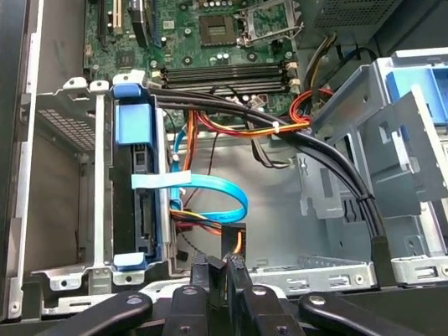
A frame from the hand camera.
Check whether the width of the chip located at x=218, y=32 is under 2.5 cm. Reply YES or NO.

NO

